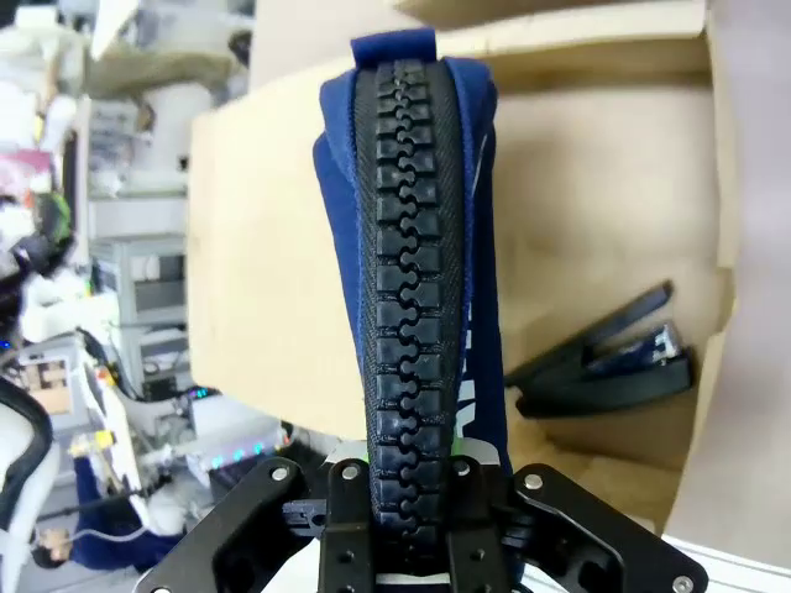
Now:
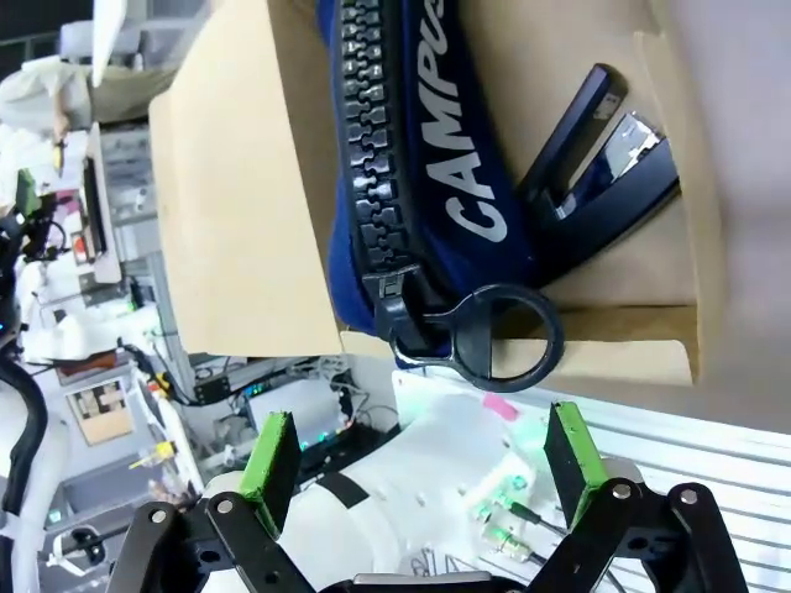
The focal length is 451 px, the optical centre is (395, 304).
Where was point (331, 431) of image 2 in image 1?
[269, 446]
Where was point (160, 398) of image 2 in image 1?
[106, 386]
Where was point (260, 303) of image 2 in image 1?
[303, 395]
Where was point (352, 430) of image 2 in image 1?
[291, 448]
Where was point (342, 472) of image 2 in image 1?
hidden
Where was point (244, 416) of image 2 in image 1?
[185, 418]
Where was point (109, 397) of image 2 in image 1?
[52, 374]
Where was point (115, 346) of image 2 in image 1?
[73, 331]
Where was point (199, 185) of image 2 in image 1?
[248, 264]
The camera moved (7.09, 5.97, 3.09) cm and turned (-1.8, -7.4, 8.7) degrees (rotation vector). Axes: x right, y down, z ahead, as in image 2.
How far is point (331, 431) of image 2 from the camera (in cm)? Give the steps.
Same point in image 1: (269, 446)
Lens distortion: too large to triangulate
Depth by eye ≈ 204.2 cm
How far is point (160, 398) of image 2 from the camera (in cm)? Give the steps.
Same point in image 1: (106, 386)
Lens distortion: too large to triangulate
Depth by eye ≈ 180.5 cm
